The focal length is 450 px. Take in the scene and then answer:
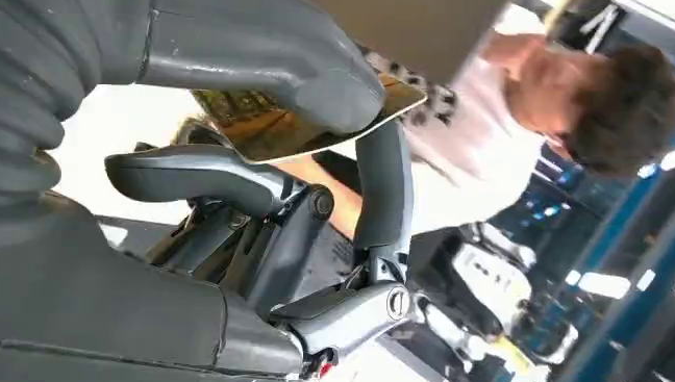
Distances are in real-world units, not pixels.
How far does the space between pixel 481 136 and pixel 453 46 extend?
0.450 meters

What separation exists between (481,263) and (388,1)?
1.823m

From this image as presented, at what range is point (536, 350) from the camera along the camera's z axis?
200.4 centimetres

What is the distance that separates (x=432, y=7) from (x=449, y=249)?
1877mm

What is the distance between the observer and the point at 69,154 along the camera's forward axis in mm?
412

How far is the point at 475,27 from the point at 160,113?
1.052ft

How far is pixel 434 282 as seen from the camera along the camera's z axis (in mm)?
2090

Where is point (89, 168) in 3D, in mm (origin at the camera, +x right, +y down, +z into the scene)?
(-233, -21, 441)

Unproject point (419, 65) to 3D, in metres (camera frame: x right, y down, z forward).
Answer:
(0.067, -0.102, 0.364)

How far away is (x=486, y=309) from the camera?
1.963 meters

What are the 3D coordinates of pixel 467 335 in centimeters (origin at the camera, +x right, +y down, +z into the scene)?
(56.3, 62.8, 190.2)

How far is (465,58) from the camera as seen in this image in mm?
348

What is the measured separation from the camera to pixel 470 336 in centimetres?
189.8

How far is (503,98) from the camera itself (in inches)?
30.30

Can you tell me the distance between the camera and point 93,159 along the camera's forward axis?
0.440 meters

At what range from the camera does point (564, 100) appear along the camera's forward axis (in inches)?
27.34
